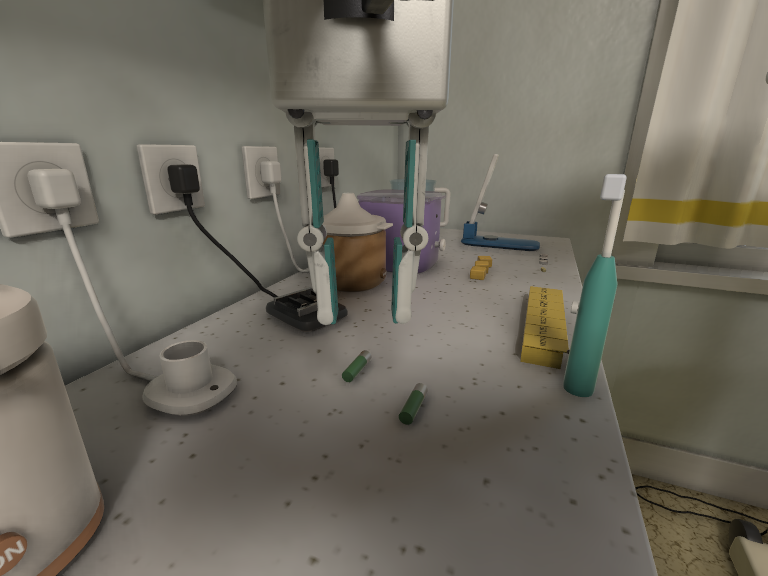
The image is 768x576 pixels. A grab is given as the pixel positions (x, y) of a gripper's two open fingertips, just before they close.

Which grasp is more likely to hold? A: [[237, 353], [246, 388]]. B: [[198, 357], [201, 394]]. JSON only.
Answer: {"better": "B", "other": "misses"}

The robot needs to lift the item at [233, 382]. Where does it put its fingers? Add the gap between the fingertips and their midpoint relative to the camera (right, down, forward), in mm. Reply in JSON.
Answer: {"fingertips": [[137, 393], [236, 369]], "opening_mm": 88, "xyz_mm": [-192, 92, 374]}

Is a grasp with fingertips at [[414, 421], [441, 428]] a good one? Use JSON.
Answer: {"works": false, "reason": "finger_hits_object"}

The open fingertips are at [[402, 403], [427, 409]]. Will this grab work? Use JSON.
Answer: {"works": true}

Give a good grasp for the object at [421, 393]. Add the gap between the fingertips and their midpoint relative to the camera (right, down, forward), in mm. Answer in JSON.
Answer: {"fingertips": [[397, 402], [432, 411]], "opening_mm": 35, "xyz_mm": [30, 115, 367]}

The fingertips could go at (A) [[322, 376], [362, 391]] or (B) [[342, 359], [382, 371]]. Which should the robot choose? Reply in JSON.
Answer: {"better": "B", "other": "slips"}

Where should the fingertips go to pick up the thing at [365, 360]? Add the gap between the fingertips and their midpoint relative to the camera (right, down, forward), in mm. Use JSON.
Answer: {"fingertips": [[345, 365], [372, 372]], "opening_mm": 34, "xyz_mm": [-29, 92, 430]}

